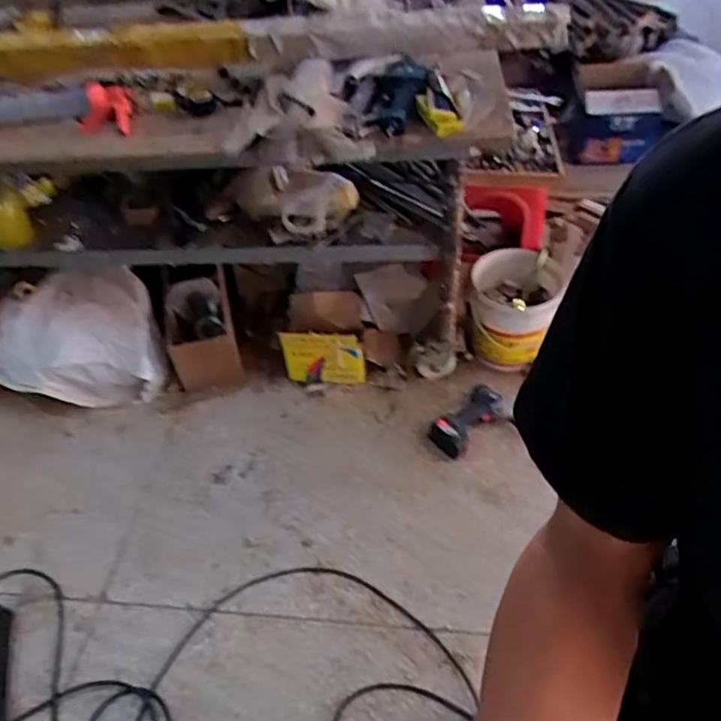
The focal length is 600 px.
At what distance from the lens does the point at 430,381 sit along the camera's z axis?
192.4 cm

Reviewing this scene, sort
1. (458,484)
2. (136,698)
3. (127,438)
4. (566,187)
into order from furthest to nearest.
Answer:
(566,187), (127,438), (458,484), (136,698)

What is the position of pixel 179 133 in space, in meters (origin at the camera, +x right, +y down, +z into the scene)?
(-0.420, -0.529, 1.397)

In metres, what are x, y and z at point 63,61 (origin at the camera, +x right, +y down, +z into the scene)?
(-0.752, -0.755, 1.519)

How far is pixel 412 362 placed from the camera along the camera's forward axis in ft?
6.16

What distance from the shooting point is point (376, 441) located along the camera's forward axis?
1809mm

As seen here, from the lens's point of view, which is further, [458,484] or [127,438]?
[127,438]

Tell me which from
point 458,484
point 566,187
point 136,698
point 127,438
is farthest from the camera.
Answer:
point 566,187

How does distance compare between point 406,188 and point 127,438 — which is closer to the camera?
point 406,188

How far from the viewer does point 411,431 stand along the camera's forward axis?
1.81 m

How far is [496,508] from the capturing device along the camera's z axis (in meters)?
1.59

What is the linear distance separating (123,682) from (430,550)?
782 millimetres

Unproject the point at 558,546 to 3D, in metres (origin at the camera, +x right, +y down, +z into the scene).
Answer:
(0.135, 0.127, 0.410)

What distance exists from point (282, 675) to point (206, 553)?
373 mm

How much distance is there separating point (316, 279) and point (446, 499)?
0.99 m

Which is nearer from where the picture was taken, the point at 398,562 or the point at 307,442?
the point at 398,562

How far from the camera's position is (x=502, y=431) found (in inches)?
67.65

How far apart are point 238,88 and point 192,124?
29.9 cm

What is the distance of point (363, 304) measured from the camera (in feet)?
6.65

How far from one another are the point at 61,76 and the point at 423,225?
1004 mm

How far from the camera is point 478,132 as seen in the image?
52.53 inches

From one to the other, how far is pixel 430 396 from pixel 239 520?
27.13 inches

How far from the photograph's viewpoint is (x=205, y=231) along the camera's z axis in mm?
1686
